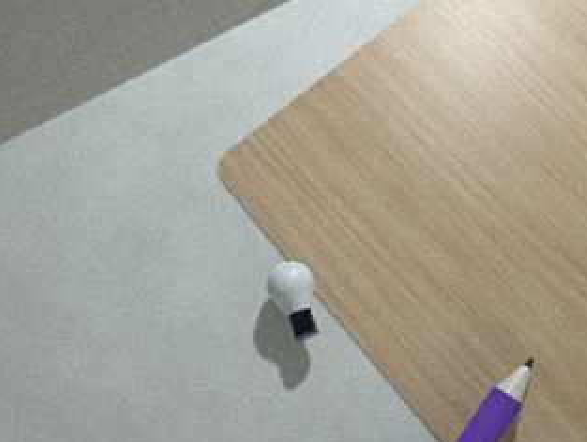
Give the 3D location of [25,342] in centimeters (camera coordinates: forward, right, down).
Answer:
(37.2, -15.8, 7.2)

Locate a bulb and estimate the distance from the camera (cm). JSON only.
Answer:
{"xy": [295, 297], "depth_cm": 33.6}

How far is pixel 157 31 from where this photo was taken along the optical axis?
5.104ft

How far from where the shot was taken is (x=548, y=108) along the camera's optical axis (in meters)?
0.38

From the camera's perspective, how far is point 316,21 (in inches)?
16.53

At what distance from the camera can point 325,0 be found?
1.392ft

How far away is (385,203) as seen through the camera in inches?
14.62

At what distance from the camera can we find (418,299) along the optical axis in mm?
350

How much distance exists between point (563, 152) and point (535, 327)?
0.343ft

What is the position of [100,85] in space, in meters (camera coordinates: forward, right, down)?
(1.525, -0.451, -0.313)

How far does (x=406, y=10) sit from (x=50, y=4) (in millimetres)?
1439

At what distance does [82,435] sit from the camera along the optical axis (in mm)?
349

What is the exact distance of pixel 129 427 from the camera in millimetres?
347
